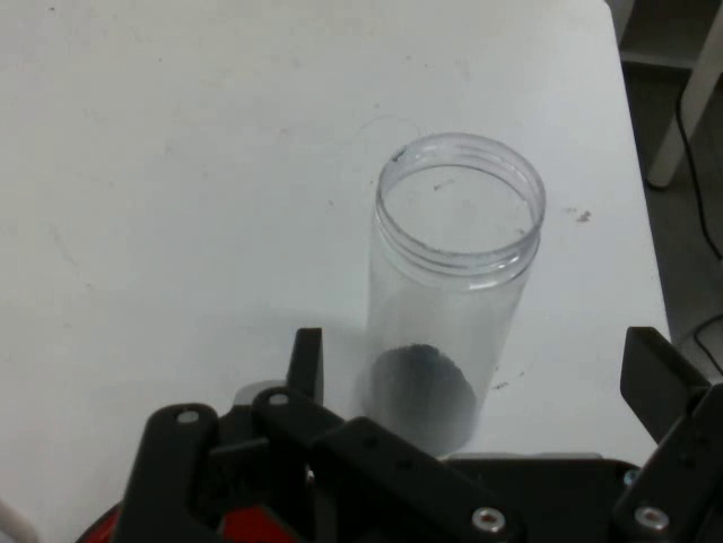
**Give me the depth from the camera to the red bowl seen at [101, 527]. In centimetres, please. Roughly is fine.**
29 cm

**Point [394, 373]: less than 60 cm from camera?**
yes

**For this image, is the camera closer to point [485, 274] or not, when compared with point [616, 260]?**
yes

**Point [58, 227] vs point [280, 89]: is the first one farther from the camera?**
no

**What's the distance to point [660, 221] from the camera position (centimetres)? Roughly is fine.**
117 cm

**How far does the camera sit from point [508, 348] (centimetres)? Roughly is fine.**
41 cm

